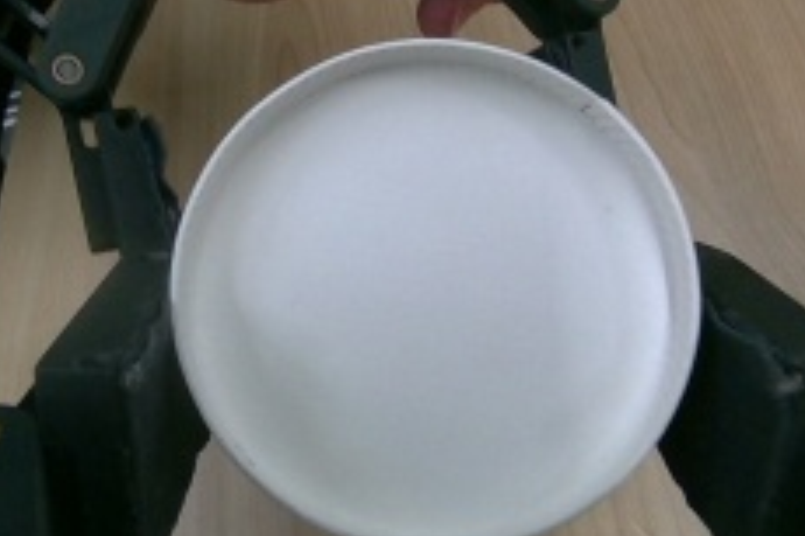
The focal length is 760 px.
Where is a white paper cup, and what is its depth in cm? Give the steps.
Pixel: (435, 292)
Opposite edges: (173, 297), (698, 297)
Span in pixels = 698 − 173 = 525 px
Physical span ≈ 5.4 cm
Distance = focal length × physical span ÷ span in pixels = 760 × 5.4 ÷ 525 = 7.8 cm
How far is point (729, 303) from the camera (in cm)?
8.0
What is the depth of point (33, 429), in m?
0.07
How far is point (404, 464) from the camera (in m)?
0.08
